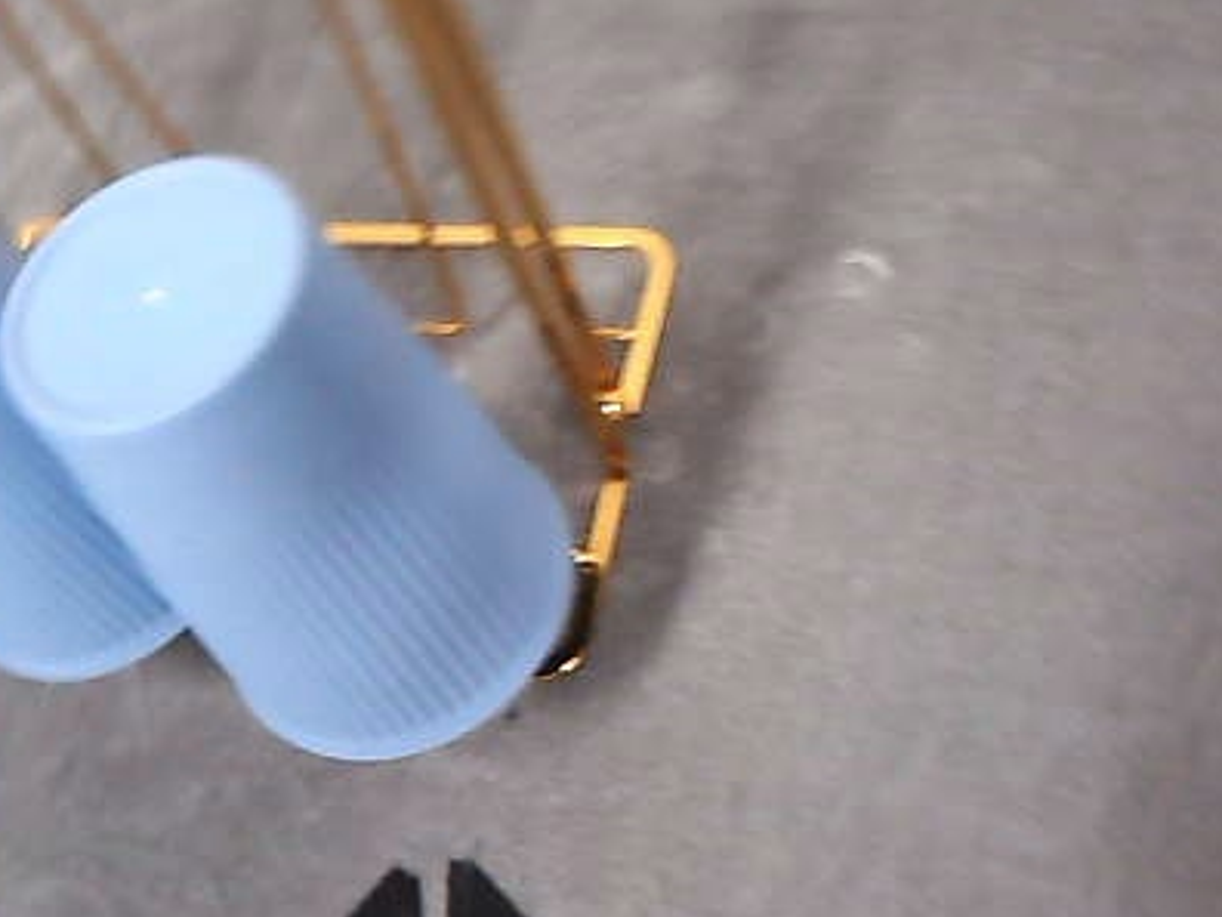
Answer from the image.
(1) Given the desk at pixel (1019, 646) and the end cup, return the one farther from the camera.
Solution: The desk
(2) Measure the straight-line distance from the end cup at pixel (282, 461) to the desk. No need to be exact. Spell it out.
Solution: Seventeen centimetres
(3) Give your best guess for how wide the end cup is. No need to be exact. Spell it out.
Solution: Six centimetres
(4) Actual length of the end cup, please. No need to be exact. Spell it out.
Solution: Thirteen centimetres
